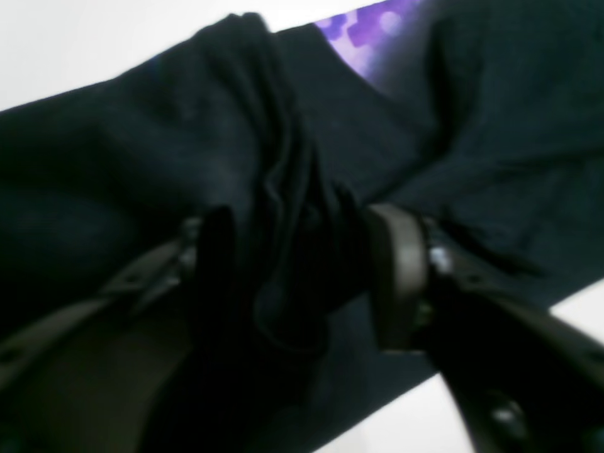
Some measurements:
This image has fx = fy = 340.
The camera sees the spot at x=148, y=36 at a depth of 13.9cm.
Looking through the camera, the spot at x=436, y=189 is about 14.3cm away.
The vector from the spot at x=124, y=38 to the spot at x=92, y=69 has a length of 1.8cm.
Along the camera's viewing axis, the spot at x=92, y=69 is 13.5cm out.
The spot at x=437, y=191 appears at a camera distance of 14.3cm.
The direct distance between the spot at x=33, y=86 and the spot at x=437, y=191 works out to 16.5cm.
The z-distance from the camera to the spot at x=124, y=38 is 13.8cm.
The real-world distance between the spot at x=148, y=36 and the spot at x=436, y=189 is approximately 13.4cm.
